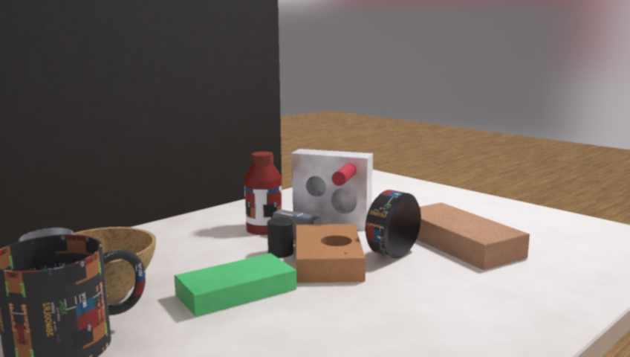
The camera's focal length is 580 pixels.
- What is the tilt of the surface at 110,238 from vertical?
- 19°
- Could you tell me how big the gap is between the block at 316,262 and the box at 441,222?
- 84 mm
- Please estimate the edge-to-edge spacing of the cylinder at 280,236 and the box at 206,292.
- 43 mm
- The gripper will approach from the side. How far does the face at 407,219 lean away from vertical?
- 0°
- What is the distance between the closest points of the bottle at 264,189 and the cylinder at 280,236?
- 58 mm
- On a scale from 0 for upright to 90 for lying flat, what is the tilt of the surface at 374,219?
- 21°
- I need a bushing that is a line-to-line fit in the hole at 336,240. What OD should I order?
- 39 mm
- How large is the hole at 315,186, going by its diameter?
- 32 mm
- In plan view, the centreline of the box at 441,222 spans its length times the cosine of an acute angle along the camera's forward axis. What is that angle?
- 30°
